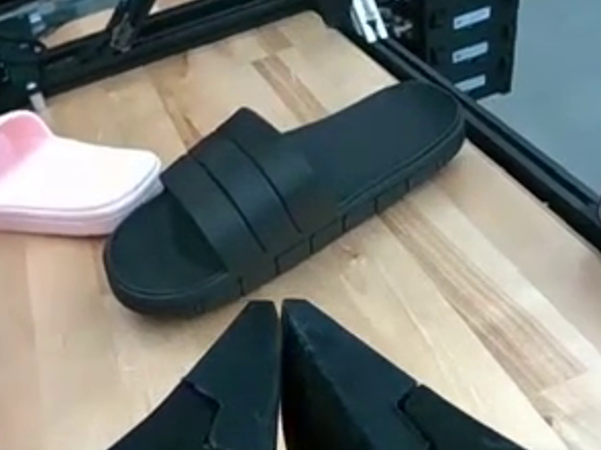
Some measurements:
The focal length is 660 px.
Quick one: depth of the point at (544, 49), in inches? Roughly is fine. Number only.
87
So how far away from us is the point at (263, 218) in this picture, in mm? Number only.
387
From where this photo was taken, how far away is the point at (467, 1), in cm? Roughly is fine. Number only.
76
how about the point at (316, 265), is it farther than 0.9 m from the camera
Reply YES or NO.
NO.
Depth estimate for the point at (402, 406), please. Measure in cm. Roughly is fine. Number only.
7
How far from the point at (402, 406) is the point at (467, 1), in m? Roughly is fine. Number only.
0.76
